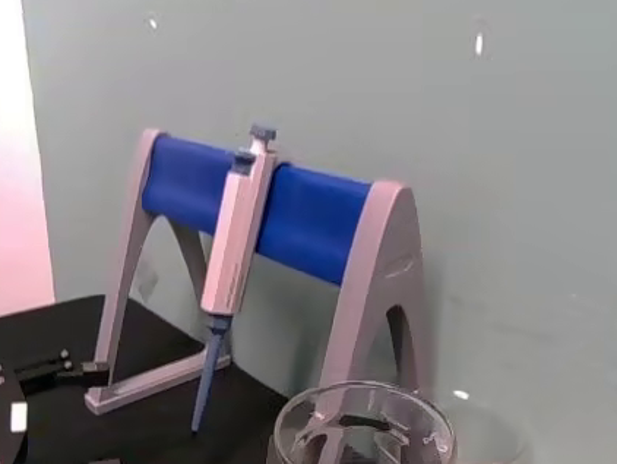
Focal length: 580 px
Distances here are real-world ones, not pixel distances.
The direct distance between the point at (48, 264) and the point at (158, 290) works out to 40 cm.
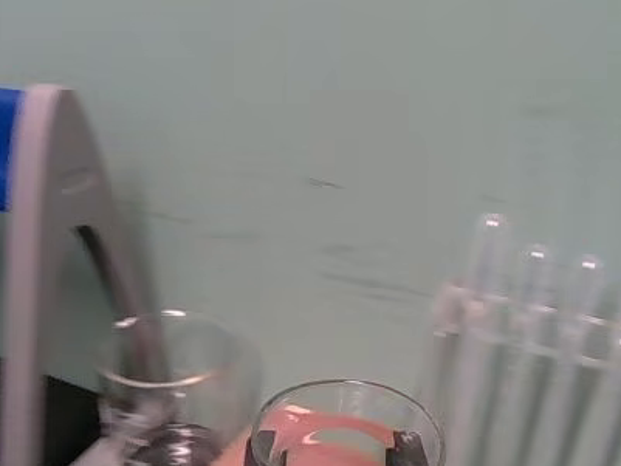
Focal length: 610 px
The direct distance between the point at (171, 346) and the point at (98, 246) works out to 9 cm.
